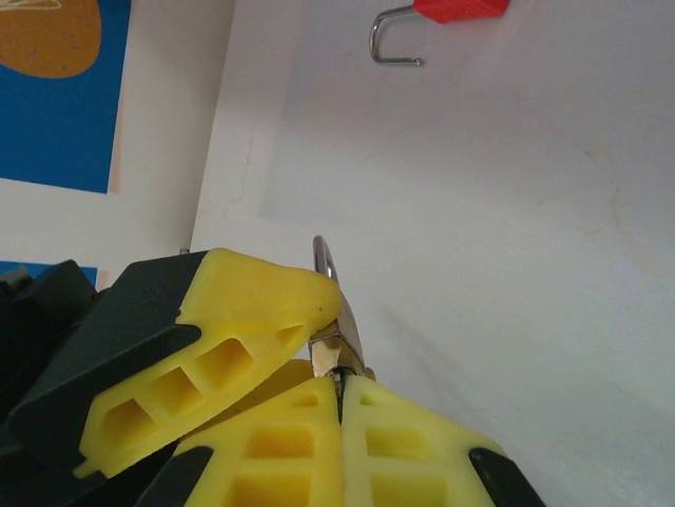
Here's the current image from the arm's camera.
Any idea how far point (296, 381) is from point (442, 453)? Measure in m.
0.063 m
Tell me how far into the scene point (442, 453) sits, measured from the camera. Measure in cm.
6.2 cm
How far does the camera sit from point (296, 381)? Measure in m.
0.118 m
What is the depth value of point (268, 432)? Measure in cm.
7.1 cm
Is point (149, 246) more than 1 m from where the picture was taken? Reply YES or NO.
NO
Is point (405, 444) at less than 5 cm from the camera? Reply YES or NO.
NO
